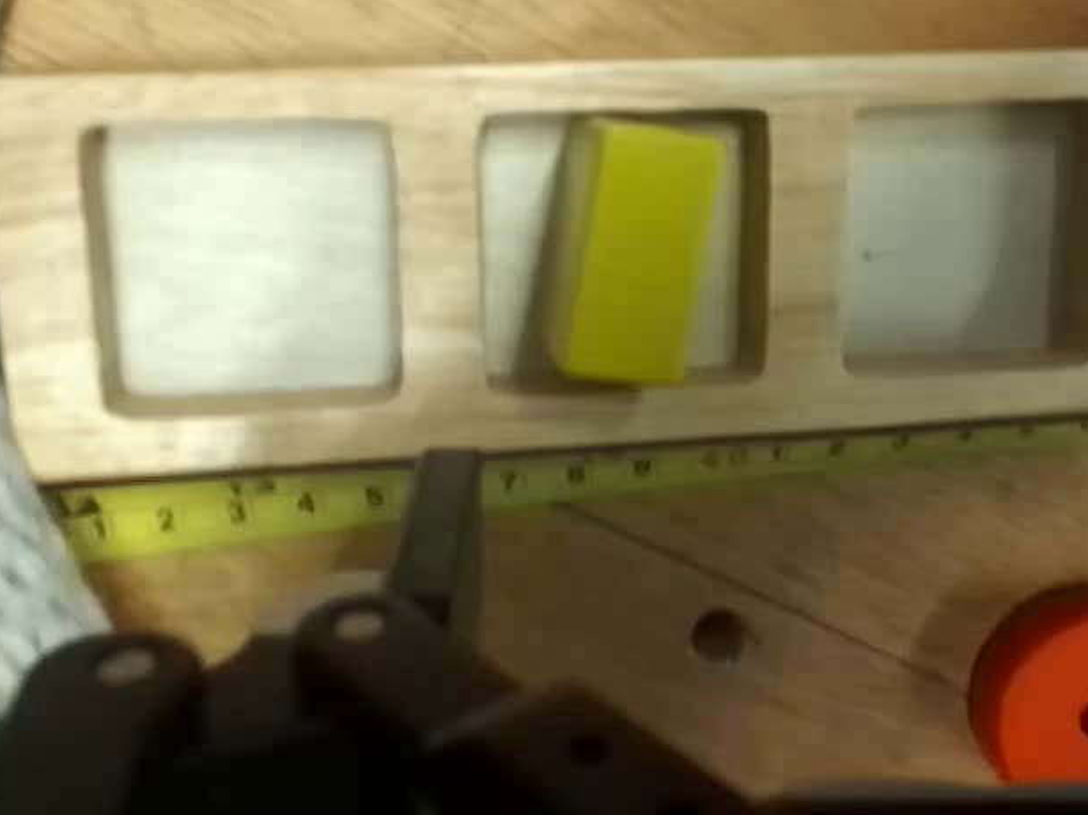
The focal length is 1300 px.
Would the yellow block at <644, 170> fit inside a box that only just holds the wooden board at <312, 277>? yes
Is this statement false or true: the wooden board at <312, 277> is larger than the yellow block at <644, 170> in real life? true
